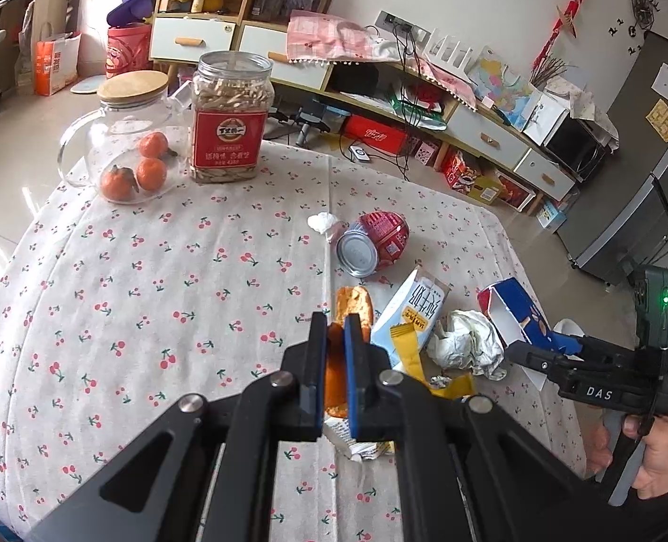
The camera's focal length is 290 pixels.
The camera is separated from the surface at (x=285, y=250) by 303 mm.
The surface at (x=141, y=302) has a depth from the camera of 214 mm.
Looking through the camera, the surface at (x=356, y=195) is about 407 mm away.
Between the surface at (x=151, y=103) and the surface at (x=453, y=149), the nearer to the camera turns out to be the surface at (x=151, y=103).
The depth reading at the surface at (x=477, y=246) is 440 mm.
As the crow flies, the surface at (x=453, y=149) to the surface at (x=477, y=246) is 1002 mm.
